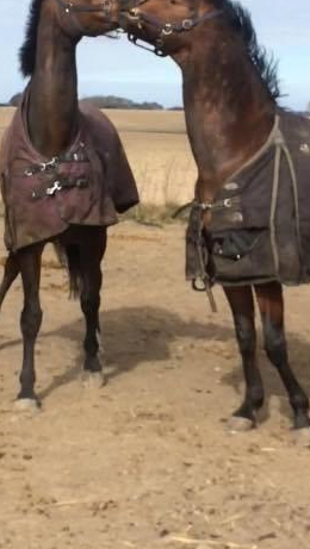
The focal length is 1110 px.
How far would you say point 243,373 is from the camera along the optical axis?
7617mm

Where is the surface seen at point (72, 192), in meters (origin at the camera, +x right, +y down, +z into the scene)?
(-0.26, -0.26, 3.43)

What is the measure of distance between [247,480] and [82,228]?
191cm

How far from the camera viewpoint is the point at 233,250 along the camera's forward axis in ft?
15.5

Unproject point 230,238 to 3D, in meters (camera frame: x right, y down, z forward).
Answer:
(0.32, -0.15, 4.73)

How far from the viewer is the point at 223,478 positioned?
6.05 metres

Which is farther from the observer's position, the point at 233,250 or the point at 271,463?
the point at 271,463

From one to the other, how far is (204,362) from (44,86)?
22.8ft

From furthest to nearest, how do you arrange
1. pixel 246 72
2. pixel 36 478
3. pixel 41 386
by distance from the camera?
pixel 41 386 > pixel 36 478 > pixel 246 72

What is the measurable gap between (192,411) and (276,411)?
23.6 inches

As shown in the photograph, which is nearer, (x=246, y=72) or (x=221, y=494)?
(x=246, y=72)

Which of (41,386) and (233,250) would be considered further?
(41,386)

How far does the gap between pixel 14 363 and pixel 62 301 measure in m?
1.99

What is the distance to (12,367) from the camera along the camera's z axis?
7.48 m

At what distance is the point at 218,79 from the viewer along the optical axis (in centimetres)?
404

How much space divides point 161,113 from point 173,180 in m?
3.65

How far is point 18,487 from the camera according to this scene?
5.71 meters

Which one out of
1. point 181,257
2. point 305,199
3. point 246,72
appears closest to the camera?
point 246,72

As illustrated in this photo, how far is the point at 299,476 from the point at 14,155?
4.06 m

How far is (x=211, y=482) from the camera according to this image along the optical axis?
5.97 metres

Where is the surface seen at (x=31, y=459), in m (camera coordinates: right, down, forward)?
(-0.67, 1.00, 6.09)

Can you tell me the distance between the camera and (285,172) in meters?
4.92

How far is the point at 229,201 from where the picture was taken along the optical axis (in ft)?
15.5
